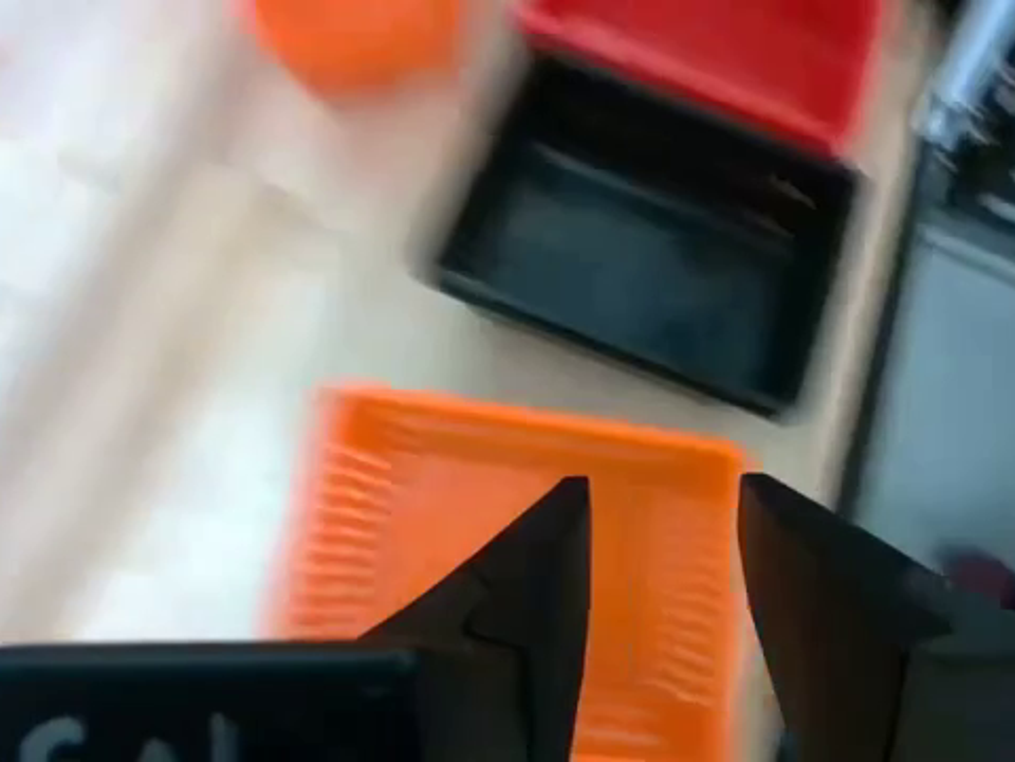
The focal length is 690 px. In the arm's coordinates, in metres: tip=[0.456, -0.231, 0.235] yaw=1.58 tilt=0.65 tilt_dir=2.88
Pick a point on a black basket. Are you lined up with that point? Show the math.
Black basket: at (652, 223)
Going straight down, the gripper lands at: (529, 557)
Gap right in the picture ≈ 0.056 m
Gap up in the picture ≈ 0.164 m
Picture right, in the arm's axes = (cos(yaw), sin(yaw)) = (cos(1.58), sin(1.58)) = (-0.009, 1.000)
Picture up, in the arm's axes = (-sin(yaw), cos(yaw)) = (-1.000, -0.009)
Move = gap right * picture right + gap up * picture up = 0.056 * (-0.009, 1.000) + 0.164 * (-1.000, -0.009) = (-0.165, 0.055) m
Goal = tip + move = (0.456, -0.231) + (-0.165, 0.055) = (0.291, -0.176) m
Length of the move = sqrt((-0.165)^2 + 0.055^2) = 0.174 m
Lined up (within 0.02 m)? 0.174 >= 0.02, so no
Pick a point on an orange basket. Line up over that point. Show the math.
Orange basket: at (352, 43)
Going straight down, the gripper lands at: (529, 557)
Gap right in the picture ≈ -0.100 m
Gap up in the picture ≈ 0.249 m
Picture right, in the arm's axes = (cos(yaw), sin(yaw)) = (cos(1.58), sin(1.58)) = (-0.009, 1.000)
Picture up, in the arm's axes = (-sin(yaw), cos(yaw)) = (-1.000, -0.009)
Move = gap right * picture right + gap up * picture up = -0.100 * (-0.009, 1.000) + 0.249 * (-1.000, -0.009) = (-0.248, -0.102) m
Goal = tip + move = (0.456, -0.231) + (-0.248, -0.102) = (0.208, -0.333) m
Length of the move = sqrt((-0.248)^2 + (-0.102)^2) = 0.268 m
Lined up to begin with (within 0.02 m)? 0.268 >= 0.02, so no
